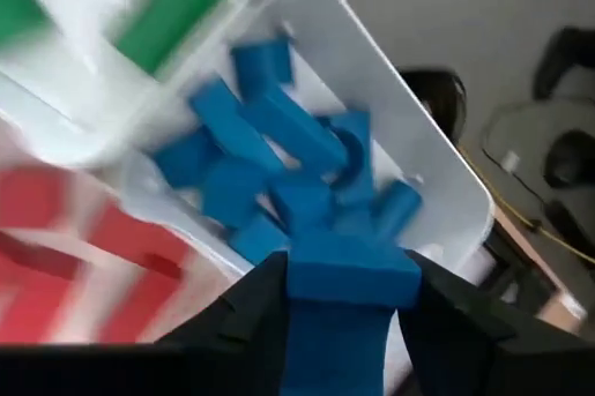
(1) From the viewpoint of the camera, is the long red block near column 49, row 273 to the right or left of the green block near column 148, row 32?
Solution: Left.
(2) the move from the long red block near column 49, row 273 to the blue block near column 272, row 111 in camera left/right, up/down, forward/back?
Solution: 123 millimetres to the right / 94 millimetres up / 18 millimetres forward.
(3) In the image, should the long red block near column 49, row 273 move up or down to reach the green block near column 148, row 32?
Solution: Up.
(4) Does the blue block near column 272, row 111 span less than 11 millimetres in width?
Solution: No.
